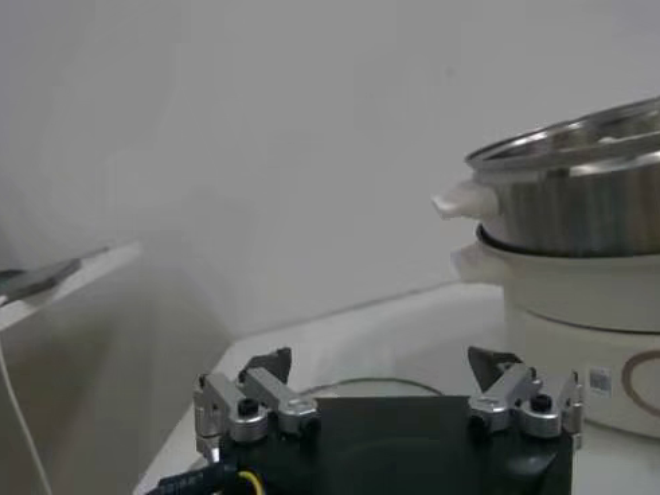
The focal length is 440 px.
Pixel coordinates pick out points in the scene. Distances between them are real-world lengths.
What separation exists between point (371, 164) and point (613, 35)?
399 mm

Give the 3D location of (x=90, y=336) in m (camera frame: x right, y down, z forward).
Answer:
(-0.408, 0.153, 0.775)

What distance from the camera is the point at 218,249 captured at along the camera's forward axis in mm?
728

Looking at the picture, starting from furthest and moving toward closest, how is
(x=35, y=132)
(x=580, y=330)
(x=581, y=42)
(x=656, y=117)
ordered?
1. (x=35, y=132)
2. (x=581, y=42)
3. (x=656, y=117)
4. (x=580, y=330)

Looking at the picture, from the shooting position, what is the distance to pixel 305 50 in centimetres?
65.0

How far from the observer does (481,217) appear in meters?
0.346

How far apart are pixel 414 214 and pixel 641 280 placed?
0.450 metres

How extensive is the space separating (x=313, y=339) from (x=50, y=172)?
487 millimetres

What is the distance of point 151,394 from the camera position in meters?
0.796

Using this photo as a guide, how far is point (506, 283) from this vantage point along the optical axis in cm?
34.6

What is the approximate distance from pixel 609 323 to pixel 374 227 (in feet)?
1.472

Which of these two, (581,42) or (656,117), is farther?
(581,42)

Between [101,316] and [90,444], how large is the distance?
0.835 feet

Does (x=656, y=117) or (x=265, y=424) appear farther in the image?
(x=656, y=117)

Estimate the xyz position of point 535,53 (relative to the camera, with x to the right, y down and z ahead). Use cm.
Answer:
(30.2, -28.5, 62.9)

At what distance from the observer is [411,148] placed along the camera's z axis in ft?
2.209

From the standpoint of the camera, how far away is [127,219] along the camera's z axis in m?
0.725

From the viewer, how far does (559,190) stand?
274mm

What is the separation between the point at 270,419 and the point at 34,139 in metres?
0.730

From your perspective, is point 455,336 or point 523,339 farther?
point 455,336

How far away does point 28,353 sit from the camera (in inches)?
31.02

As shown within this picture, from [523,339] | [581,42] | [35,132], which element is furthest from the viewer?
[35,132]

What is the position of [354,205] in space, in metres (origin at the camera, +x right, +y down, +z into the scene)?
(0.039, -0.067, 0.699)
